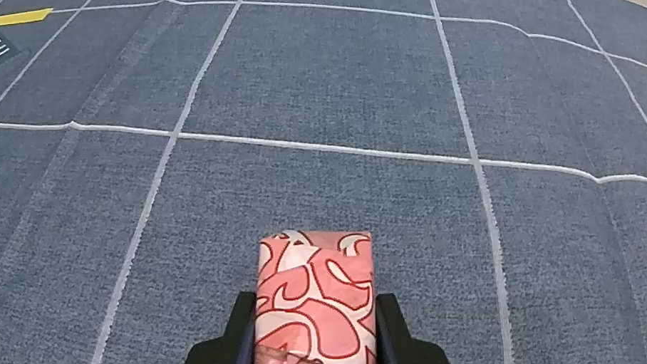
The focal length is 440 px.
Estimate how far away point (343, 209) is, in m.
0.154
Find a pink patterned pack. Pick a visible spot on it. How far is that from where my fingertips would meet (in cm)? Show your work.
Where the fingertips would meet: pixel (315, 311), depth ≈ 12.9 cm
Pink patterned pack: pixel (315, 325), depth ≈ 10.1 cm
Ahead = object depth − fingertip depth = 10.1 − 12.9 = -2.8 cm
Right of the fingertips ≈ 0.0 cm
Down from the fingertips ≈ -0.4 cm
Distance = √(ahead² + right² + down²) = √((-2.8)² + 0.0² + (-0.4)²) = 2.8 cm
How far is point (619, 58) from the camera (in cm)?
23.7
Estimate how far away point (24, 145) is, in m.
0.175
